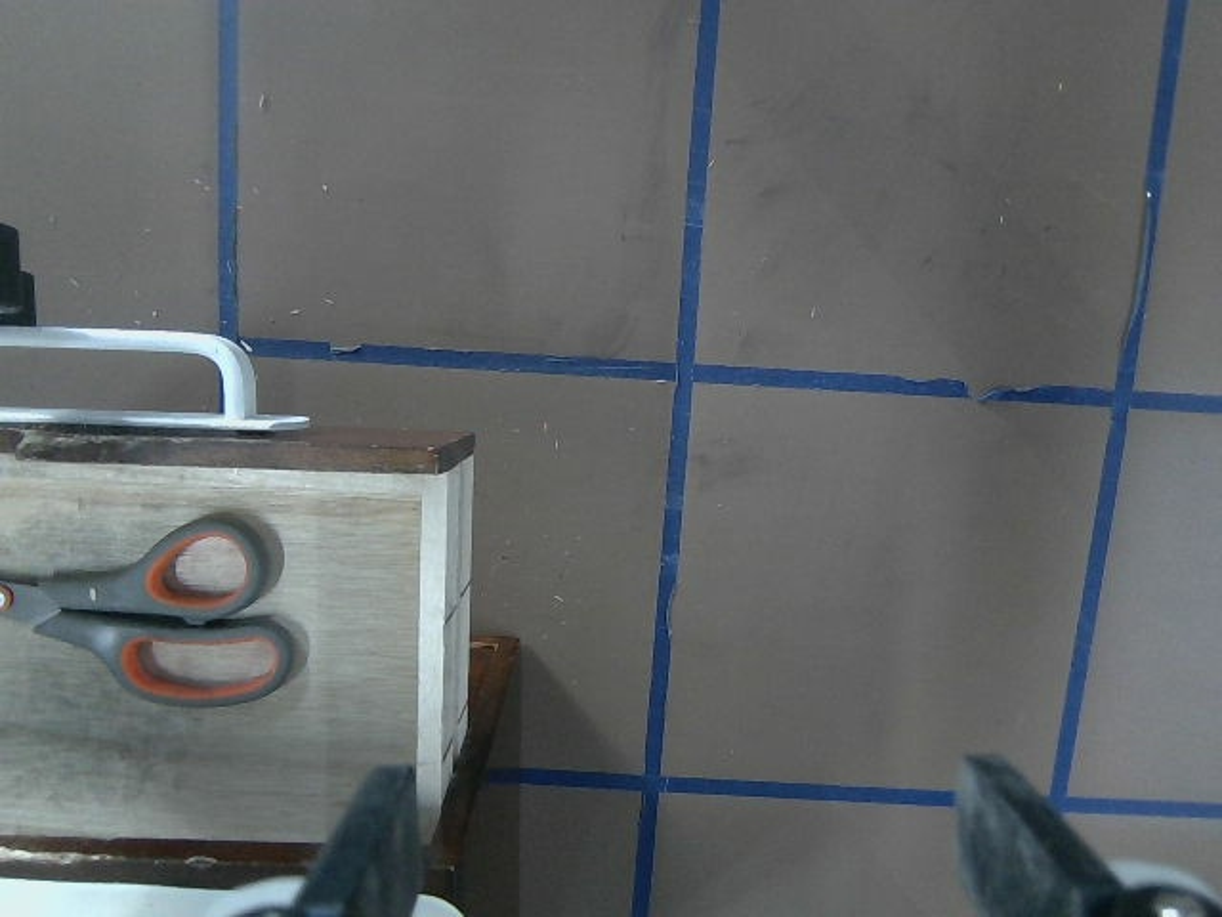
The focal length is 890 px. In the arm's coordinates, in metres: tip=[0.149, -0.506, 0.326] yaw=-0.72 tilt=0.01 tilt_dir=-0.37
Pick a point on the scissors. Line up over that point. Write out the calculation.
Scissors: pixel (159, 629)
Where the gripper would land: (636, 507)
Offset right in the image ~ -0.176 m
Offset up in the image ~ -0.015 m
Image right, in the arm's axes = (cos(yaw), sin(yaw)) = (cos(-0.72), sin(-0.72)) = (0.752, -0.659)
Image up, in the arm's axes = (-sin(yaw), cos(yaw)) = (0.659, 0.752)
Move = offset right * image right + offset up * image up = -0.176 * (0.752, -0.659) + (-0.015) * (0.659, 0.752) = (-0.142, 0.105) m
Target = tip + move = (0.149, -0.506) + (-0.142, 0.105) = (0.007, -0.401) m
Distance to move = sqrt((-0.142)**2 + 0.105**2) = 0.177 m
Lined up before the move (within 0.02 m)? 0.177 >= 0.02, so no
